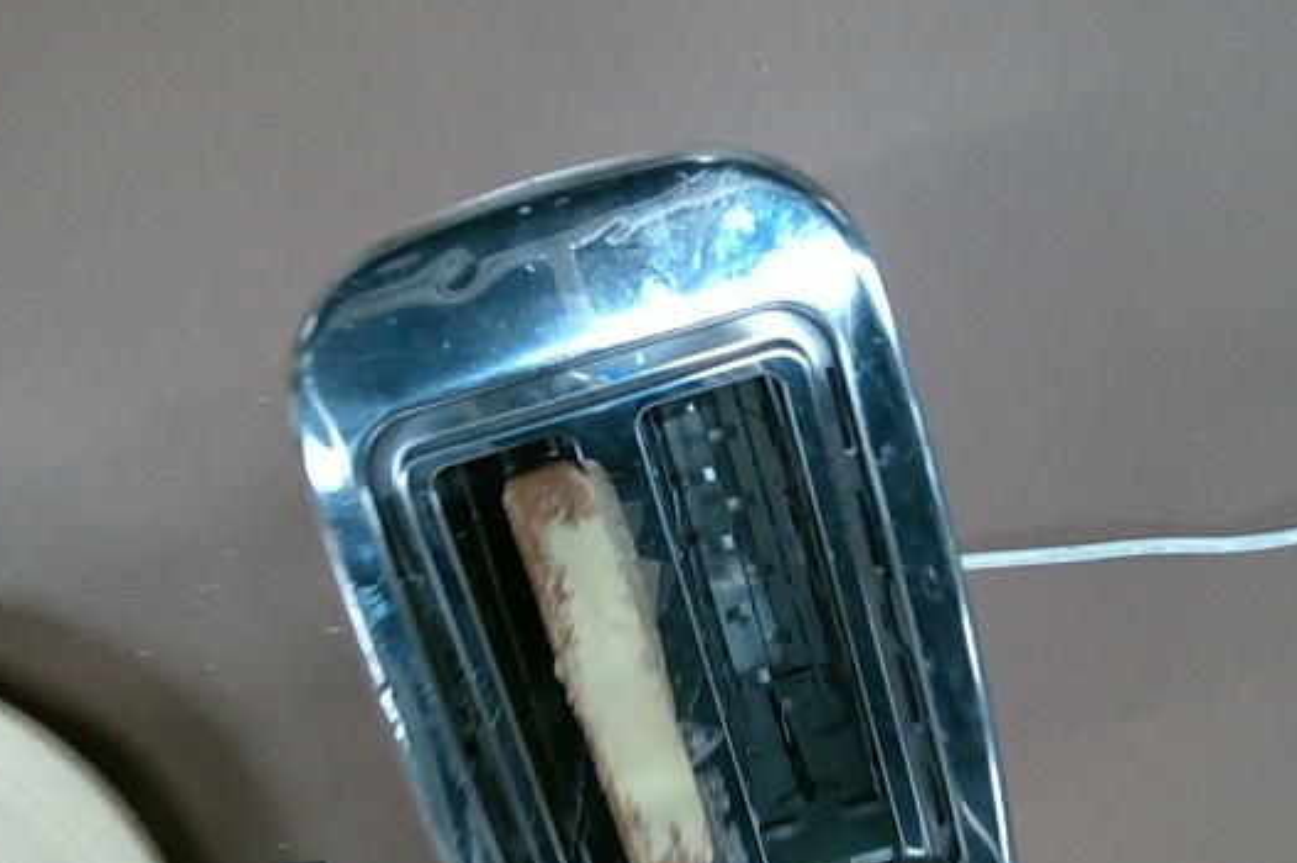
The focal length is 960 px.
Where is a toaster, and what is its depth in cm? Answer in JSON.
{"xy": [625, 279], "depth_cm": 22.6}
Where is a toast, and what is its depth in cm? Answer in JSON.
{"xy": [642, 736], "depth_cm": 21.8}
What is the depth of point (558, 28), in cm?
37.9
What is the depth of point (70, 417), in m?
0.40
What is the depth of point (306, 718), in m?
0.43
